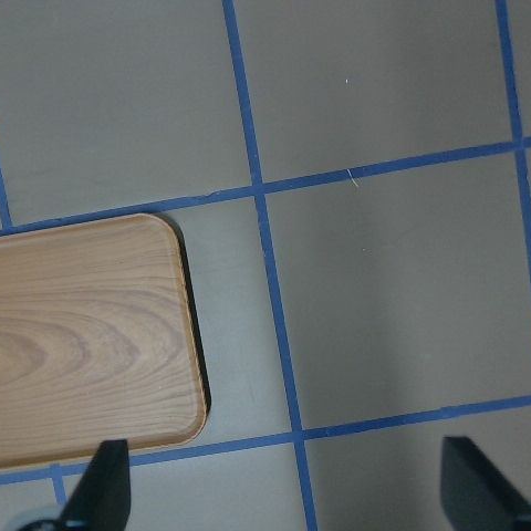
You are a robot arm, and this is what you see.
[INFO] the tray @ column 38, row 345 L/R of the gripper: left
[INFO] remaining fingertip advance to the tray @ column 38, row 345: 33 cm
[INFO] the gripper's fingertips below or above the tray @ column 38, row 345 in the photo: below
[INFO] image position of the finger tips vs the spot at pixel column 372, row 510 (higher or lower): higher
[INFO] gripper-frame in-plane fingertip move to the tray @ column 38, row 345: left by 21 cm, down by 6 cm
